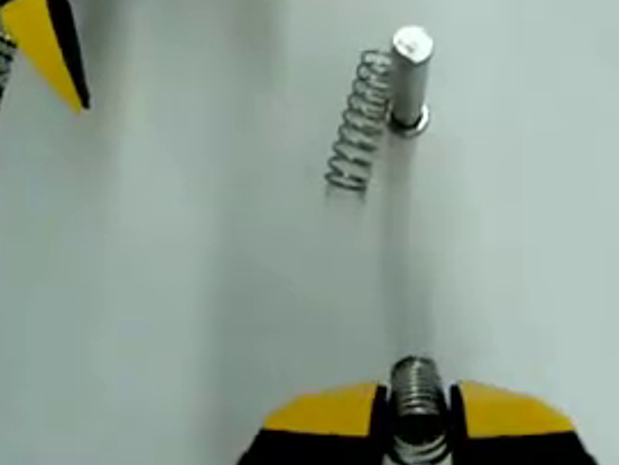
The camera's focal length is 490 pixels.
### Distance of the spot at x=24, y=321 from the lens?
I'd estimate 199 mm.

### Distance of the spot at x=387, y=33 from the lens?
I'd estimate 184 mm.

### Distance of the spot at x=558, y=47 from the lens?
I'd estimate 171 mm.

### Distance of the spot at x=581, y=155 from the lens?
I'd estimate 164 mm.

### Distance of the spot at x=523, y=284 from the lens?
I'd estimate 163 mm.

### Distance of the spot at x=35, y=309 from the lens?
I'd estimate 199 mm.

